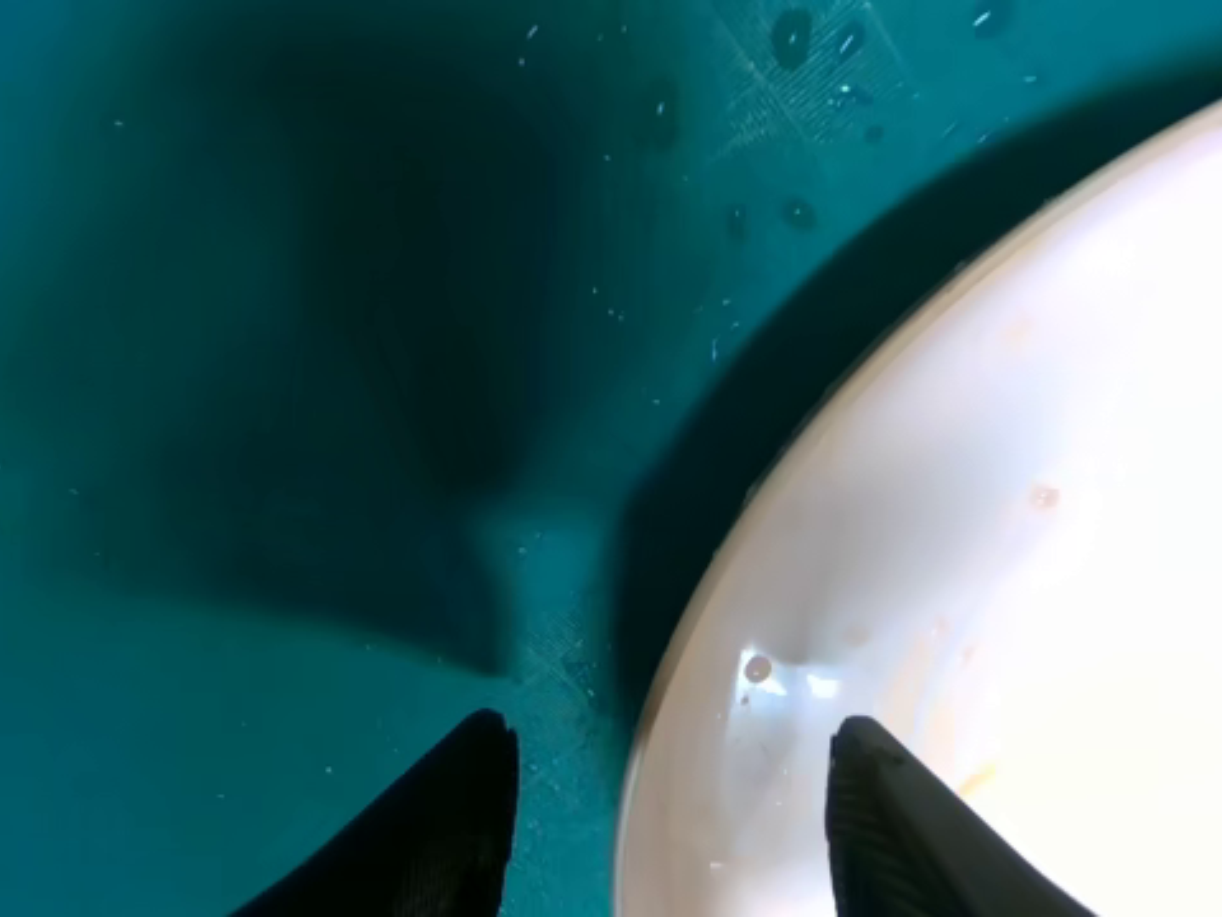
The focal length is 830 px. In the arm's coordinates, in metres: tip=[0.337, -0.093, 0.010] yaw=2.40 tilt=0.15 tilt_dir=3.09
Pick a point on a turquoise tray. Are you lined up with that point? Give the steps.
Turquoise tray: at (238, 383)
Spot straight below the gripper: (660, 721)
Gap right in the picture ≈ -0.045 m
Gap up in the picture ≈ 0.042 m
Picture right, in the arm's axes = (cos(yaw), sin(yaw)) = (cos(2.40), sin(2.40)) = (-0.737, 0.675)
Picture up, in the arm's axes = (-sin(yaw), cos(yaw)) = (-0.675, -0.737)
Move = gap right × picture right + gap up × picture up = -0.045 × (-0.737, 0.675) + 0.042 × (-0.675, -0.737) = (0.005, -0.061) m
New position = tip + move = (0.337, -0.093) + (0.005, -0.061) = (0.342, -0.154) m
Distance to move = √(0.005² + (-0.061)²) = 0.061 m
Lined up (within 0.02 m)? 0.061 ≥ 0.02, so no
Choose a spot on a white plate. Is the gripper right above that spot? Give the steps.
White plate: at (1129, 510)
Spot straight below the gripper: (660, 721)
Gap right in the picture ≈ 0.058 m
Gap up in the picture ≈ 0.024 m
Picture right, in the arm's axes = (cos(yaw), sin(yaw)) = (cos(2.40), sin(2.40)) = (-0.737, 0.675)
Picture up, in the arm's axes = (-sin(yaw), cos(yaw)) = (-0.675, -0.737)
Move = gap right × picture right + gap up × picture up = 0.058 × (-0.737, 0.675) + 0.024 × (-0.675, -0.737) = (-0.059, 0.021) m
New position = tip + move = (0.337, -0.093) + (-0.059, 0.021) = (0.278, -0.072) m
Distance to move = √((-0.059)² + 0.021²) = 0.063 m
Lined up (within 0.02 m)? 0.063 ≥ 0.02, so no
